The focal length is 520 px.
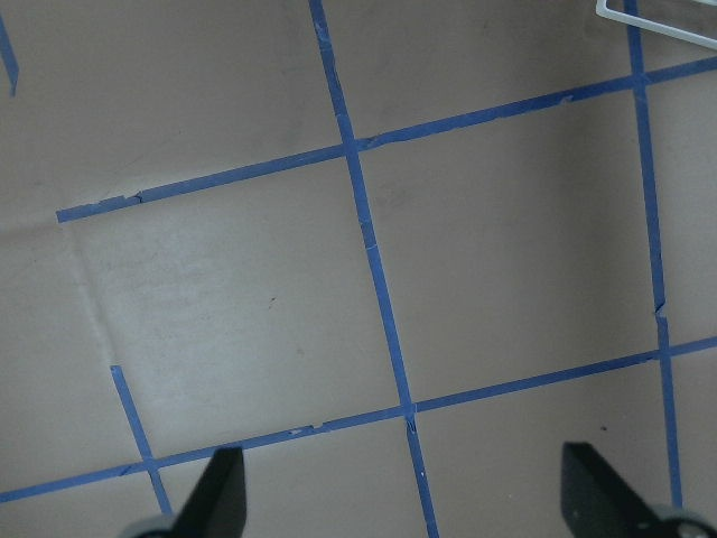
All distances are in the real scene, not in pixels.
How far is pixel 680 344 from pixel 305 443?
355 mm

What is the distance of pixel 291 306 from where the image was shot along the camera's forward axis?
452 millimetres

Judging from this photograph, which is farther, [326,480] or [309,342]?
[326,480]

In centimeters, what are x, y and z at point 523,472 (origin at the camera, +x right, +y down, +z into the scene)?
(15.2, 19.8, 49.5)

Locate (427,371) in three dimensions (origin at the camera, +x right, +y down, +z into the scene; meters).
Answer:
(0.056, 0.096, 0.468)

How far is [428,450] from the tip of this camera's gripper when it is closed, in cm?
34.9

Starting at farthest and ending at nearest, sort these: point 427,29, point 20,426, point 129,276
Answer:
point 20,426 > point 129,276 > point 427,29

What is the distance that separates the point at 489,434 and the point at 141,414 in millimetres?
320

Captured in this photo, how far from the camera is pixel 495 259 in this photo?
17.57 inches

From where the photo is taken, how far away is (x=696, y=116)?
0.423 meters

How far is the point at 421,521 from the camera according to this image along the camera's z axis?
1.656 feet

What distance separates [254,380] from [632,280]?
0.346 meters

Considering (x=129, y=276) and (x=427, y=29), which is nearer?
(x=427, y=29)

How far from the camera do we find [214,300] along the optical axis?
448mm

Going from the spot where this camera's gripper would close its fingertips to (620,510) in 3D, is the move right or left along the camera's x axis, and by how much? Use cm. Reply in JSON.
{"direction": "right", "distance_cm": 4.5}

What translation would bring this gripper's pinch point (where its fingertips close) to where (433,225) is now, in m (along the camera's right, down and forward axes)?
(0.047, -0.094, 0.278)

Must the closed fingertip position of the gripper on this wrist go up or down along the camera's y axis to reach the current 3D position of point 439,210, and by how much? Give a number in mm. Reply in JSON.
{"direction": "up", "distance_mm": 107}

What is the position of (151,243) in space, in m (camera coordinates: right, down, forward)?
(-0.179, -0.019, 0.436)

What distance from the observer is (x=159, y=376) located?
18.23 inches

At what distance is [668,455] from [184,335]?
0.467 meters

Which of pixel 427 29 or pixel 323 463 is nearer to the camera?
pixel 427 29

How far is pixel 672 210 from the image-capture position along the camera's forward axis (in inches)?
17.31

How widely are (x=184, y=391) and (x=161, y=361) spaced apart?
0.034 metres

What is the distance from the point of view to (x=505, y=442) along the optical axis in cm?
48.7

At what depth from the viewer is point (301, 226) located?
436mm

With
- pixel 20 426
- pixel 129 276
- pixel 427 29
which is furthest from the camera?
pixel 20 426

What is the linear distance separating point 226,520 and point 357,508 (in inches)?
16.22
